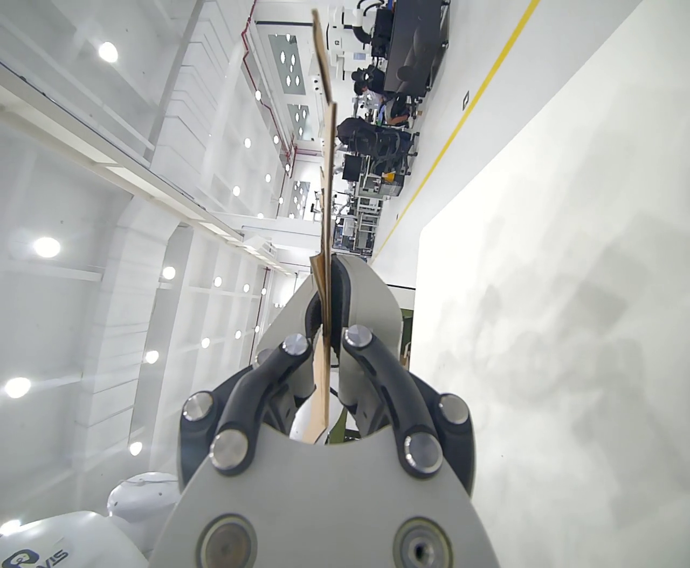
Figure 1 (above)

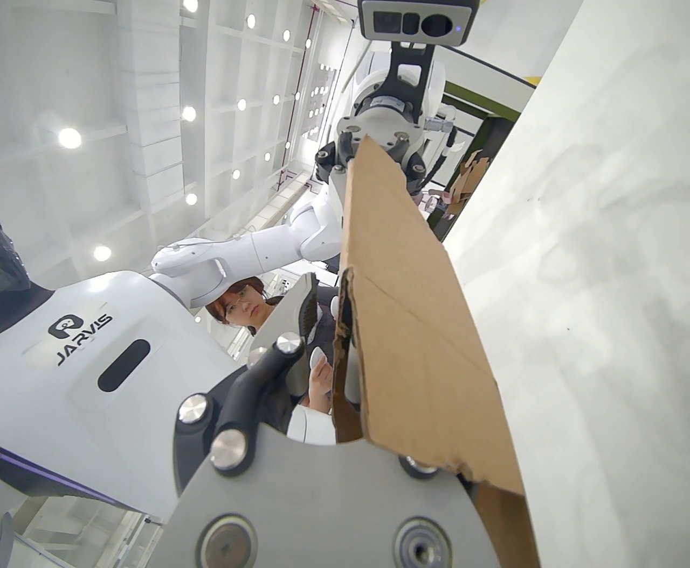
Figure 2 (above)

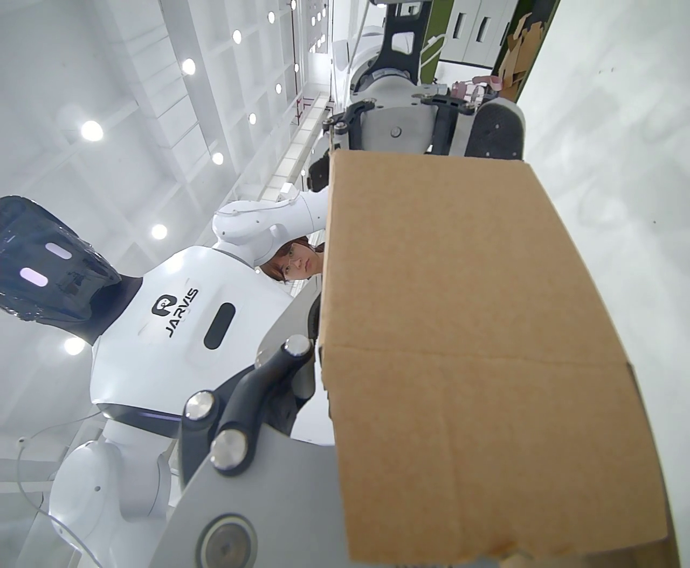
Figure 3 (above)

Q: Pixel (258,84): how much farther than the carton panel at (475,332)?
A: 539 cm
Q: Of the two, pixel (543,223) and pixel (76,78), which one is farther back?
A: pixel (76,78)
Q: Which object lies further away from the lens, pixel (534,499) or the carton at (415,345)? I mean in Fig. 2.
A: pixel (534,499)
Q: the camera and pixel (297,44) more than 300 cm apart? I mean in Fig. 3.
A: yes
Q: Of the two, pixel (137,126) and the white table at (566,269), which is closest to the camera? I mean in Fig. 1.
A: the white table at (566,269)
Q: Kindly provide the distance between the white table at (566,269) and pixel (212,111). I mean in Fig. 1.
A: 592 cm
